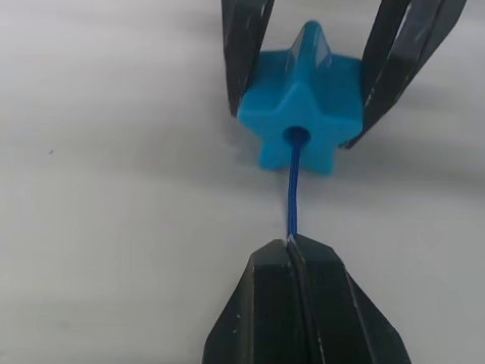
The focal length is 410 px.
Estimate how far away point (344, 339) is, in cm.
6.1
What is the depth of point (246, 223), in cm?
10.7
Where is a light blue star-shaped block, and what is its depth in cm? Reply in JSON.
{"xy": [305, 87], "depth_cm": 9.3}
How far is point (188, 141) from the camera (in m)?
0.118
